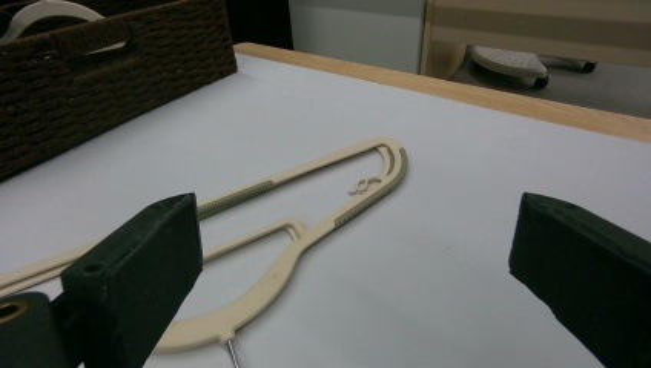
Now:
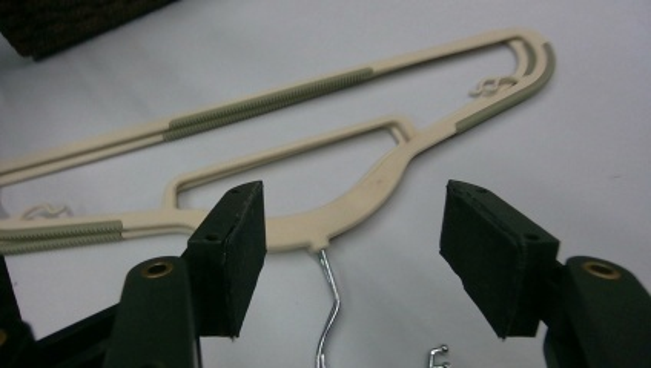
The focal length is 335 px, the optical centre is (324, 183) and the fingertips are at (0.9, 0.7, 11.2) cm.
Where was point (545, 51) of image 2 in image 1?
[401, 154]
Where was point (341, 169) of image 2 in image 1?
[247, 268]
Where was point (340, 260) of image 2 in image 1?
[245, 347]
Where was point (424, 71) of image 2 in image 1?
[314, 177]
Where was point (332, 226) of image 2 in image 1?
[237, 318]
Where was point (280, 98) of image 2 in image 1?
[198, 213]
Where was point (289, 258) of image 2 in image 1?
[203, 352]
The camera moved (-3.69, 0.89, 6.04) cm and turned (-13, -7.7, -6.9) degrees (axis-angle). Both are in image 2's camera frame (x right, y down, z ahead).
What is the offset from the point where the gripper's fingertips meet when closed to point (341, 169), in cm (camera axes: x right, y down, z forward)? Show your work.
Same point in image 1: (247, 268)
Lens distortion: small
With the camera's turn undone = (247, 268) rotated by (13, 7.7, 6.9) degrees = (290, 183)
Shift in x = 290 − 341 = -51 px
Pixels from centre = 290 − 324 = -34 px
Depth = (focal length × move right − pixels from centre × move ahead) / shift = (335 × (-3.69) − (-34) × 6.04) / (-51) = (-1236.15 − (-205.36)) / (-51) = -1030.79 / (-51) = 20.2 cm
Right of the camera = (x − centre x) × depth / focal length = (341 − 324) × 20.2 / 335 = 1.0 cm
Down from the camera = (y − centre y) × depth / focal length = (169 − 183) × 20.2 / 335 = -0.8 cm
Offset = (right, down, depth) − fingertips = (1.0, -0.8, 20.2) − (0.9, 0.7, 11.2) = (0.1, -1.5, 9.0) cm
Between the fingers? no
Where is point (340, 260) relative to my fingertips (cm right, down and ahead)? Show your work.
Same point in image 1: (245, 347)
Lens distortion: small
With the camera's turn undone = (245, 347) rotated by (13, 7.7, 6.9) degrees = (283, 251)
Shift in x = 283 − 340 = -57 px
Pixels from centre = 283 − 324 = -41 px
Depth = (focal length × move right − pixels from centre × move ahead) / shift = (335 × (-3.69) − (-41) × 6.04) / (-57) = (-1236.15 − (-247.64)) / (-57) = -988.51 / (-57) = 17.3 cm
Right of the camera = (x − centre x) × depth / focal length = (340 − 324) × 17.3 / 335 = 0.8 cm
Down from the camera = (y − centre y) × depth / focal length = (260 − 183) × 17.3 / 335 = 4.0 cm
Offset = (right, down, depth) − fingertips = (0.8, 4.0, 17.3) − (0.9, 0.7, 11.2) = (-0.1, 3.3, 6.1) cm
Between the fingers? no
